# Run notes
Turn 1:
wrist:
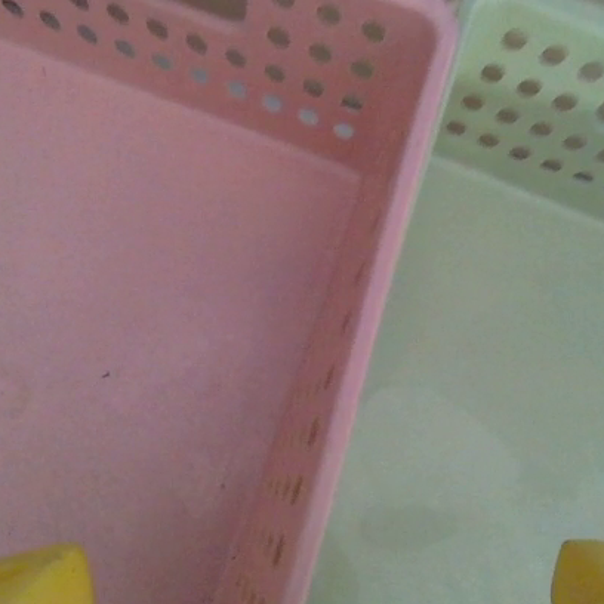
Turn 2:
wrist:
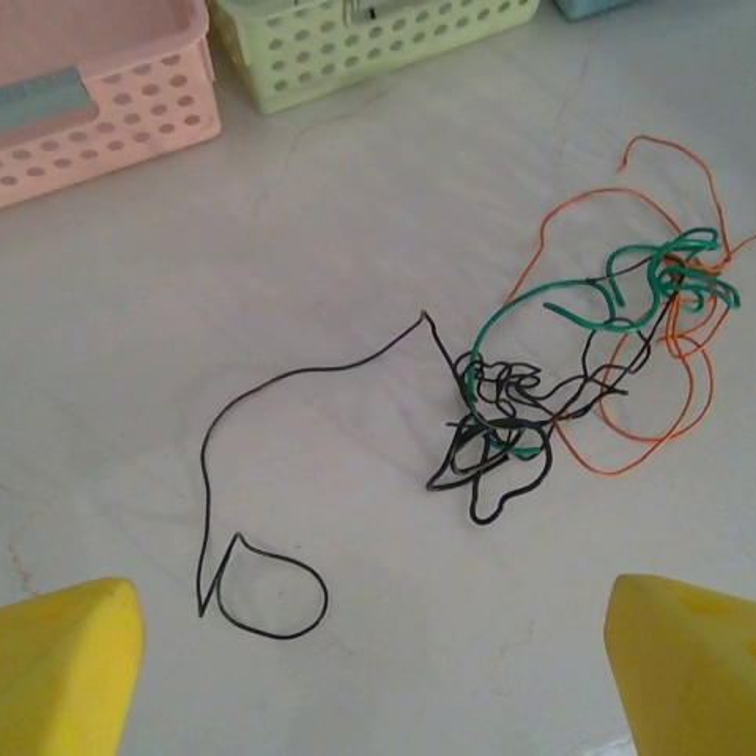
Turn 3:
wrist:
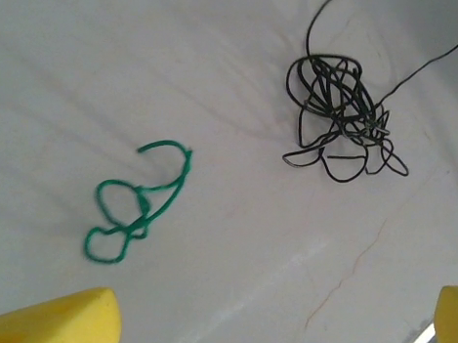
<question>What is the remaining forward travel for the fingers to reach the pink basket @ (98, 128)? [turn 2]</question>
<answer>Roughly 26.9 cm ahead of the tips.</answer>
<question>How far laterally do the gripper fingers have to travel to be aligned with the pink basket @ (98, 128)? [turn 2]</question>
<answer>Close to 14.0 cm left.</answer>
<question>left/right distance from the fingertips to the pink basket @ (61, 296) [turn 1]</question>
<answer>For the pink basket @ (61, 296): 9.6 cm left.</answer>
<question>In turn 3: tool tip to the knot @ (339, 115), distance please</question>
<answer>18.5 cm in a straight line.</answer>
